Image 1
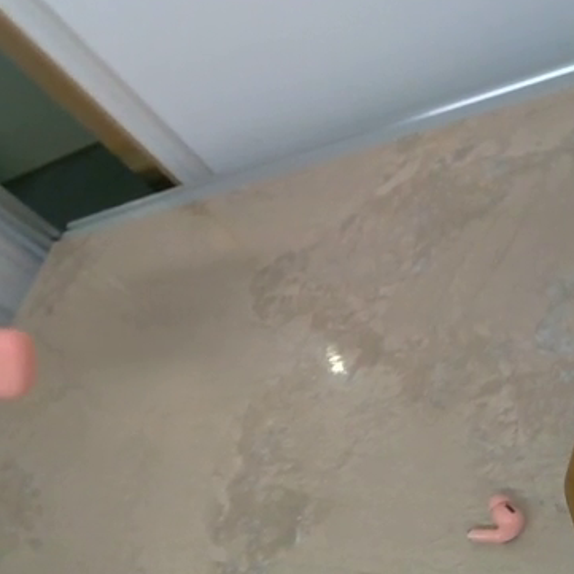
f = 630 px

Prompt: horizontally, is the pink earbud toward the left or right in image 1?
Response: right

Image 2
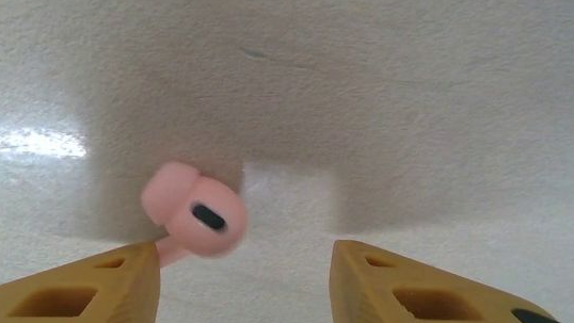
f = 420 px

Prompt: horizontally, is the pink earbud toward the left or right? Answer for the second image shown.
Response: left

